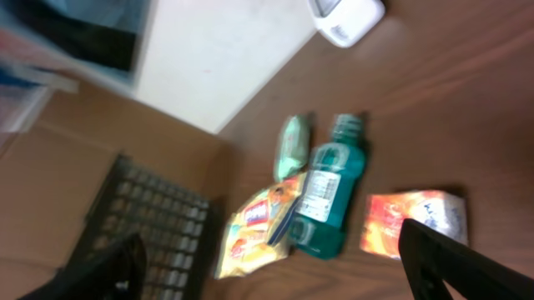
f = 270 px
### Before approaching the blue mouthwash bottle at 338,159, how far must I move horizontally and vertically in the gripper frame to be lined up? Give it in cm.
Right by 8.2 cm, down by 6.8 cm.

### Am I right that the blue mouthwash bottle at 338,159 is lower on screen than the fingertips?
No.

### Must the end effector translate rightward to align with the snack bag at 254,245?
No.

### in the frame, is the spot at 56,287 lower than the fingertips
Yes.

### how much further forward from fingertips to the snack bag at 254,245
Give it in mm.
Approximately 221 mm.

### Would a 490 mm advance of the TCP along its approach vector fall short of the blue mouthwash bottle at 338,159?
No.

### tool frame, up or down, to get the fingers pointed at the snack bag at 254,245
Down.

